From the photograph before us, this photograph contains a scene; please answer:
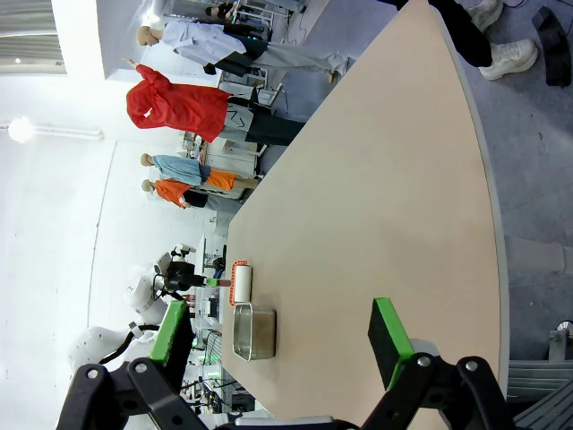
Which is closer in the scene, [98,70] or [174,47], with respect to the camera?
[174,47]

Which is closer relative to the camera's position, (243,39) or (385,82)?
(385,82)

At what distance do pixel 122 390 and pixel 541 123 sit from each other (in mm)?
1302

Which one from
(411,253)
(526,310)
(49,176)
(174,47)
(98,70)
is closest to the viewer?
(411,253)

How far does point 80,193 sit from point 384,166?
5.263 metres

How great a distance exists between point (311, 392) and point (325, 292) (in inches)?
6.62

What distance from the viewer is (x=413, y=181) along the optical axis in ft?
1.059

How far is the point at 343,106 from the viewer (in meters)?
0.494

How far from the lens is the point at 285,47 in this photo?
2.307m

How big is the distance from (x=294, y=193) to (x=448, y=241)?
422 millimetres

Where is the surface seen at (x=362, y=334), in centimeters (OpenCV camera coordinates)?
(9.0, 13.8, 37.0)

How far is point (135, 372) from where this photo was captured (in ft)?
0.277

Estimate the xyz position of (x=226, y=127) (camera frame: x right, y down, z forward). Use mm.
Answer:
(-506, -761, 2557)

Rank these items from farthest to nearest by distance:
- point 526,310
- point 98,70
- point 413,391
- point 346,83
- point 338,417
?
point 98,70 > point 526,310 > point 346,83 > point 338,417 > point 413,391

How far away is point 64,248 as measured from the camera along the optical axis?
4.107 m

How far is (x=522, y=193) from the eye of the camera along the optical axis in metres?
0.945

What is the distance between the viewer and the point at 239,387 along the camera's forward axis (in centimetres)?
205.8

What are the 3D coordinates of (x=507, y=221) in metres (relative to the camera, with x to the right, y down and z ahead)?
(0.801, 0.004, 0.998)

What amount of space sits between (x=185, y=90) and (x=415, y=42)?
2369 millimetres

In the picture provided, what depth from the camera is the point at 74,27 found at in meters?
2.697

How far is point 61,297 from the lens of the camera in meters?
3.932

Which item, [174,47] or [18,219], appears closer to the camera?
[174,47]

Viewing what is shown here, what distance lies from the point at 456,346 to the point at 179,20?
8.499ft
